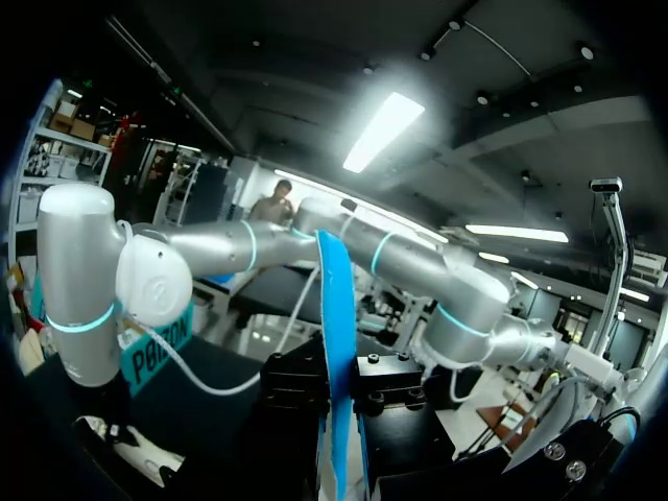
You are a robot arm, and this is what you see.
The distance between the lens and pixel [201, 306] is 50 in.
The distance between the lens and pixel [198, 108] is 98 in.
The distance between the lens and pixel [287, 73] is 81 in.
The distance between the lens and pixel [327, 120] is 120 in.
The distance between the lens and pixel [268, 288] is 65 in.
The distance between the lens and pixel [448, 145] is 92 in.
